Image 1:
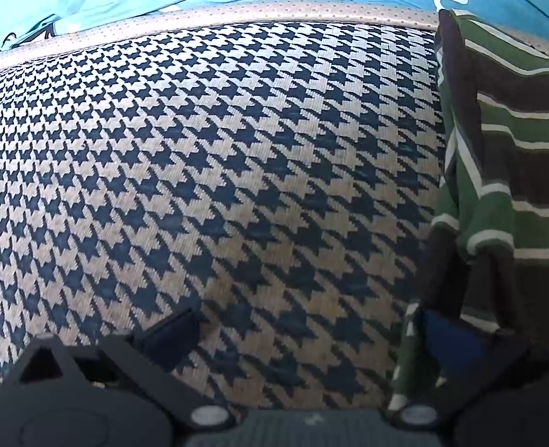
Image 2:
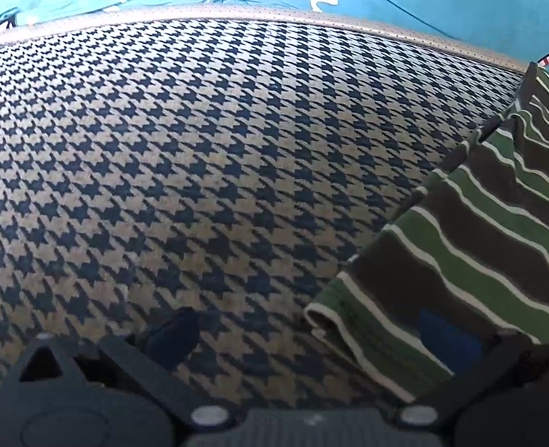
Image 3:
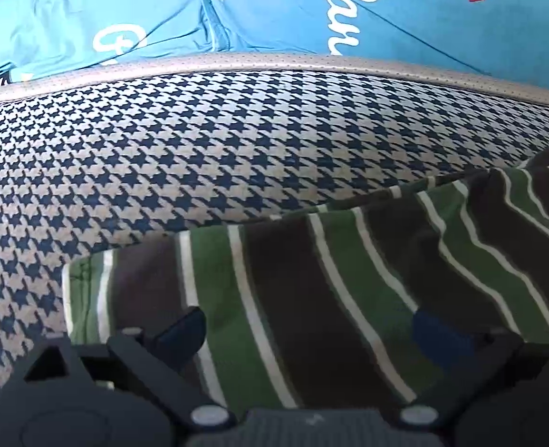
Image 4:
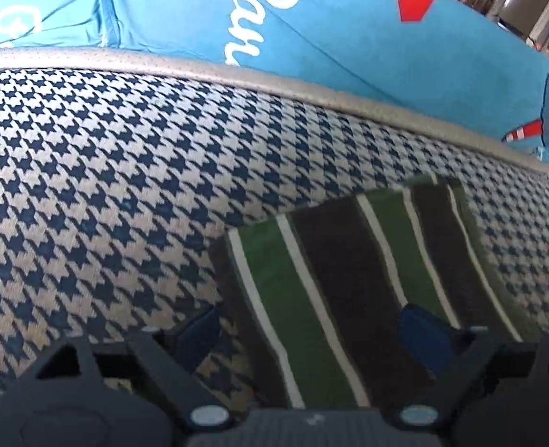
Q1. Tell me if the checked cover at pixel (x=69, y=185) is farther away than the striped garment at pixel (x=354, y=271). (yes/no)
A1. yes

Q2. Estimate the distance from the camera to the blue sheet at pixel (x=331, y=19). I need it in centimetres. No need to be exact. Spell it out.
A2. thirty-five centimetres

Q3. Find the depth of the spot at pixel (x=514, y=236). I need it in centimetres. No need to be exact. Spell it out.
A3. thirty-two centimetres

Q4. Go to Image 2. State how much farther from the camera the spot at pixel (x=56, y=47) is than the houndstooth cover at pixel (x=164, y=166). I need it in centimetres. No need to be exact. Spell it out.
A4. twelve centimetres

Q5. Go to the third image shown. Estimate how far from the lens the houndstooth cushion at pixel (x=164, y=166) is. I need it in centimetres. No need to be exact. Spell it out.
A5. twenty-seven centimetres

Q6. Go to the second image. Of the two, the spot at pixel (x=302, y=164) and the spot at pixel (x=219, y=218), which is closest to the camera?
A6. the spot at pixel (x=219, y=218)

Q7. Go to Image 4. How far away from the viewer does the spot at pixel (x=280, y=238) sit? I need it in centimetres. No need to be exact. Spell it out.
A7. twenty centimetres

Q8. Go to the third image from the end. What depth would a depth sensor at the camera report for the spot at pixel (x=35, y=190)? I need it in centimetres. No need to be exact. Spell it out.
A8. twenty-two centimetres

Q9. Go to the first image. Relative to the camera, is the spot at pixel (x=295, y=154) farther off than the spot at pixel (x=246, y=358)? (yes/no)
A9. yes

